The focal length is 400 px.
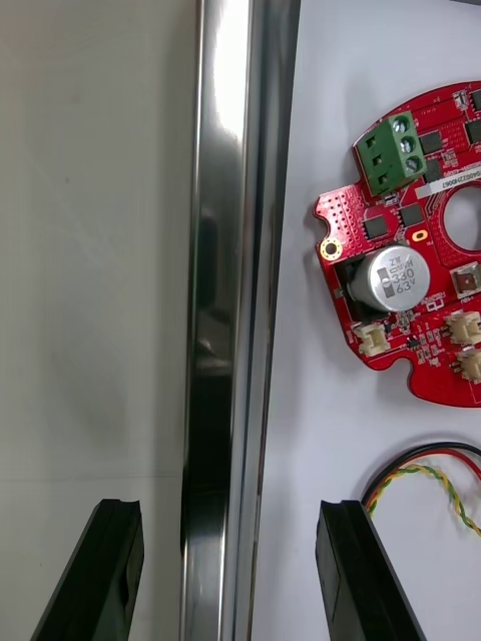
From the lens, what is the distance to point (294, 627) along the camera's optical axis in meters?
0.140

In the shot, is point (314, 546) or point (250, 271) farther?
point (314, 546)

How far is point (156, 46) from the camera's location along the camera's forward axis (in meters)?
0.103

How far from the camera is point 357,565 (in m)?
0.081

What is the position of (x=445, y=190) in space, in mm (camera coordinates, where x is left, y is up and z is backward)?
(-59, 36, -109)

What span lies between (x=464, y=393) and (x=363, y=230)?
0.055 meters

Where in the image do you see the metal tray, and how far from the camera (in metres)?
[225, 249], 0.083 metres

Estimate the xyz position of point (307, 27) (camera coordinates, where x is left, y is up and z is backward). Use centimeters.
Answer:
(-2.0, 7.7, -10.3)

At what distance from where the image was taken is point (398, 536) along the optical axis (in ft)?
0.451

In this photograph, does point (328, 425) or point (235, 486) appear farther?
point (328, 425)

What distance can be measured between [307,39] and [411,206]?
5.3 centimetres

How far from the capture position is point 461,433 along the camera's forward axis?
5.20 inches

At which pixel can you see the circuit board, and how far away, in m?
(410, 289), 0.093 m

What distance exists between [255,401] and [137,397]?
36 millimetres

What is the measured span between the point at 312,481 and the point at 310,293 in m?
0.062

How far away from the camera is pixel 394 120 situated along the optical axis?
0.095 meters

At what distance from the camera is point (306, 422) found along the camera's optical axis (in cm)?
12.5

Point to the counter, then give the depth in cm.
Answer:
[89,249], 11.1 cm

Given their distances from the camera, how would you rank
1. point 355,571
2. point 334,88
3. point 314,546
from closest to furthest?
point 355,571, point 334,88, point 314,546

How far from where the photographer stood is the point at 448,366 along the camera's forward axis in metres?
0.111
